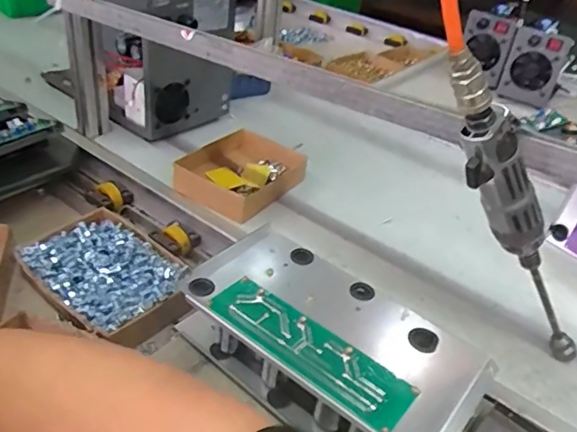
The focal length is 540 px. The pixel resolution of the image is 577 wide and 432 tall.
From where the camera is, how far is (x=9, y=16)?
1260mm

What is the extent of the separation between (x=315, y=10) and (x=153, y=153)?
1.08m

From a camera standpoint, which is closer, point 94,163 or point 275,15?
point 94,163

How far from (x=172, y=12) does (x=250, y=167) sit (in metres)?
0.26

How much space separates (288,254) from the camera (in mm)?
610

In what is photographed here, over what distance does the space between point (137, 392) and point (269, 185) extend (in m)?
0.57

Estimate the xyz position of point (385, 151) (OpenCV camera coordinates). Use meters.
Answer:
(0.177, -0.117, 0.985)

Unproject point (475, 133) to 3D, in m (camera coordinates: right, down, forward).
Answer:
(0.136, -0.060, 0.392)

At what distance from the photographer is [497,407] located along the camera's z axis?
21.01 inches

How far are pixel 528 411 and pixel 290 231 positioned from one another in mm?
344

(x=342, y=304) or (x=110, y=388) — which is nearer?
(x=110, y=388)

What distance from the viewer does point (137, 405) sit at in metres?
0.21

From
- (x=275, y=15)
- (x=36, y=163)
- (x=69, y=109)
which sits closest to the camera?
(x=36, y=163)

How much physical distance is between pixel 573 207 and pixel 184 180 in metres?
0.56

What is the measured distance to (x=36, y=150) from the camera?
2.547ft

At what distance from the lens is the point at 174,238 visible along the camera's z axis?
0.74 meters

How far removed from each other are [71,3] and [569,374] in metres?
0.76

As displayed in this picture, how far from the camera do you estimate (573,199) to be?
0.77 metres

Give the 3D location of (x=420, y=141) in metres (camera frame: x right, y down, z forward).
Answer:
(0.254, -0.143, 1.033)

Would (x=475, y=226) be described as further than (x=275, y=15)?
No

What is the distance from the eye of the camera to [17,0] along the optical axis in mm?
1212

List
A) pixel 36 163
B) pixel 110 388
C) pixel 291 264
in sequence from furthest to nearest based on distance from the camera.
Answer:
pixel 36 163 → pixel 291 264 → pixel 110 388

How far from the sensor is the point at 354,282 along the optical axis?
579mm
